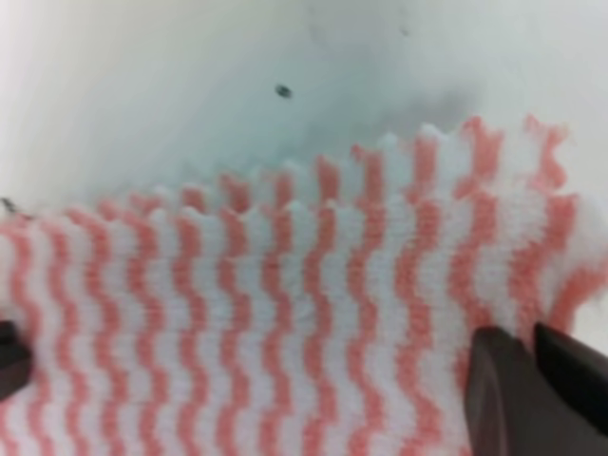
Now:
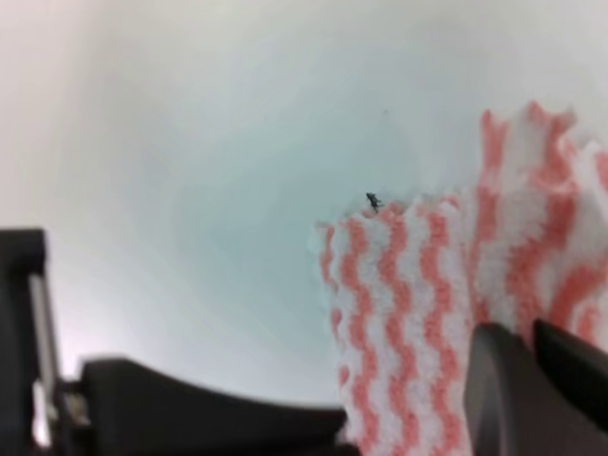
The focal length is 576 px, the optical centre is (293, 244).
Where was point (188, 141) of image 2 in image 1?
out of view
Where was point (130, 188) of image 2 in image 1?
out of view
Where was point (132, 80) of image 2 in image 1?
out of view
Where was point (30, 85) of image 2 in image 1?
out of view
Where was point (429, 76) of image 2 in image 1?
[43, 62]
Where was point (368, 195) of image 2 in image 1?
[4, 200]
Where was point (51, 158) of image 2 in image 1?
out of view
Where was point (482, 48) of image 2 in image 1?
[88, 29]
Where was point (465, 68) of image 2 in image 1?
[75, 52]
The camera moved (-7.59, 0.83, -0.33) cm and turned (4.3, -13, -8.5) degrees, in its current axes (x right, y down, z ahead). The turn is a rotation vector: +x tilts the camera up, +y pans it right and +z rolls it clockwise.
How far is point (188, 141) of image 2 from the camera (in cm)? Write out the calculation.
Match in image 1: out of view, so can't triangulate
Estimated depth: about 25.3 cm
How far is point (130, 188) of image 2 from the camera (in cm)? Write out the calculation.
Match in image 1: out of view, so can't triangulate
Estimated depth: about 26.7 cm
